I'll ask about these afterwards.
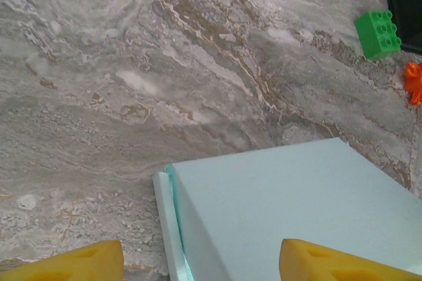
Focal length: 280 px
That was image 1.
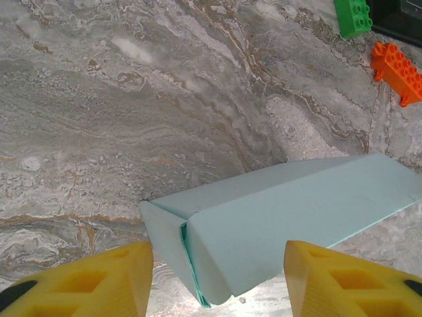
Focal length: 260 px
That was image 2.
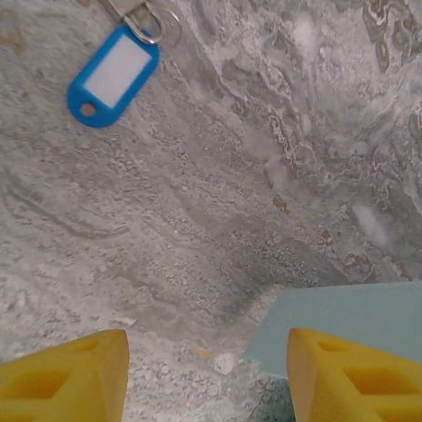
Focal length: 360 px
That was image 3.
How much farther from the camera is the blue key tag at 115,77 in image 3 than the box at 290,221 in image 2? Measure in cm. 2.3 centimeters
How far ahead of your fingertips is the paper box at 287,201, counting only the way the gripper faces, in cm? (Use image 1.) 6.5 centimeters
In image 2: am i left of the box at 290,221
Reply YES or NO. YES
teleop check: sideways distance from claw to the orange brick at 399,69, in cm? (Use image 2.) 24.3 centimeters to the right
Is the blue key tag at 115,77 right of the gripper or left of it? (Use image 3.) left
